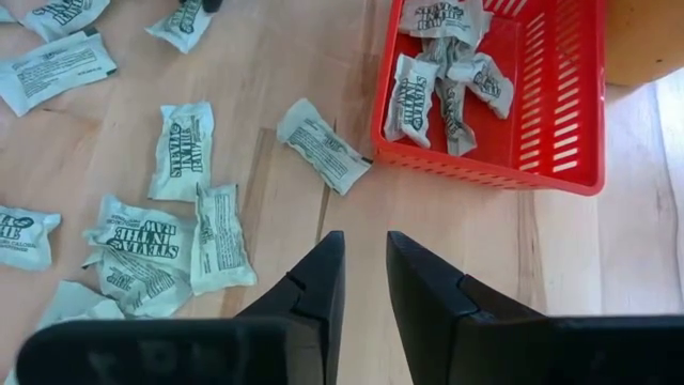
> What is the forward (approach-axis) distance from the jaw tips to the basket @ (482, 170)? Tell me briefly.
The basket @ (482, 170): 56 millimeters.
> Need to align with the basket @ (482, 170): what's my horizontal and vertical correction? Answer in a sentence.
The offset is 55 millimeters to the right and 9 millimeters up.
